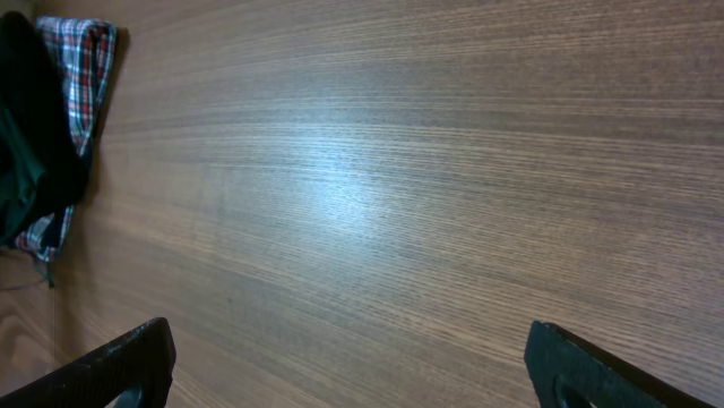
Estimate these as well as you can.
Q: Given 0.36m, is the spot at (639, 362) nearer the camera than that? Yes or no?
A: yes
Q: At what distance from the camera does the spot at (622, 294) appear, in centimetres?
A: approximately 20.8cm
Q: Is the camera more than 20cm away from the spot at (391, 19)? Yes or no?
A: yes
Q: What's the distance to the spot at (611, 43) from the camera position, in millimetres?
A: approximately 223mm
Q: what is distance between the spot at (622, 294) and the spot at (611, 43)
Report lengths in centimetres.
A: approximately 15.1cm
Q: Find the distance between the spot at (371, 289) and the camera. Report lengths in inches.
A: approximately 11.3in
